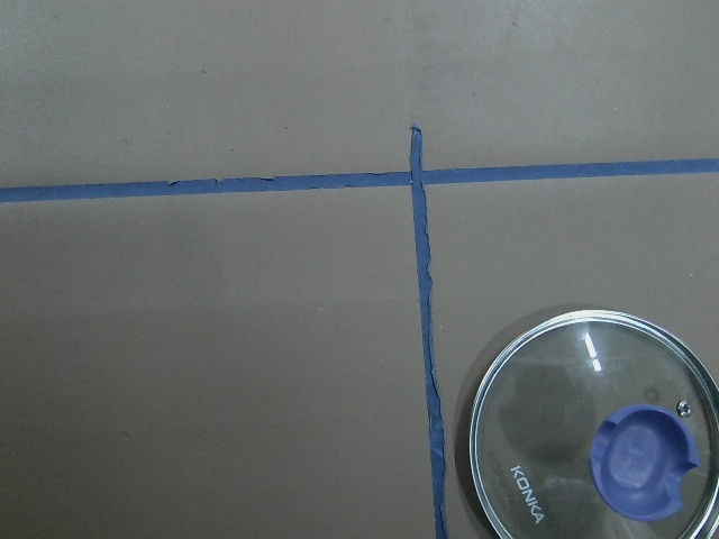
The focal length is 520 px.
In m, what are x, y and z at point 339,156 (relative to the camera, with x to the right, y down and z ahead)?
(-0.014, -0.080, 0.360)

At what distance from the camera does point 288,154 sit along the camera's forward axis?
0.36 meters

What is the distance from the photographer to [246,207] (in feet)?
1.16

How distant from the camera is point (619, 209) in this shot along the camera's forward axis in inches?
14.31

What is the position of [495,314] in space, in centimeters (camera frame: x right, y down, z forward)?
(9.1, 2.8, 35.1)

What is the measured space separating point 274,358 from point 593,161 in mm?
259

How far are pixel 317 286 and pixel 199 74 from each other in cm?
17.0

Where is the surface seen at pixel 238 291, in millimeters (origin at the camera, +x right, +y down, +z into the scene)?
(-80, 12, 346)

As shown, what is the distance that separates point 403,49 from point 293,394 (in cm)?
25.1

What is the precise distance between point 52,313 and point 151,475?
122mm

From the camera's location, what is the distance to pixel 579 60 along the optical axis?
1.234ft

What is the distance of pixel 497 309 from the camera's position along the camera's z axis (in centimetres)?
35.1

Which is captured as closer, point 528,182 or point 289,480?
point 289,480

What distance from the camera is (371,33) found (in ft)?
1.22

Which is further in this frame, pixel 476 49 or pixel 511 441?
pixel 476 49

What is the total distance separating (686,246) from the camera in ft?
1.19

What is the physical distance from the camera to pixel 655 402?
0.34 meters

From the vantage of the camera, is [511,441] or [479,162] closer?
[511,441]

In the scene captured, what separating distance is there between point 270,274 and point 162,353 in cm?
8.6

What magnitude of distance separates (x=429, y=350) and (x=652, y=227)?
17.9 cm

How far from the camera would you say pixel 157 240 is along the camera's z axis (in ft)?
1.14
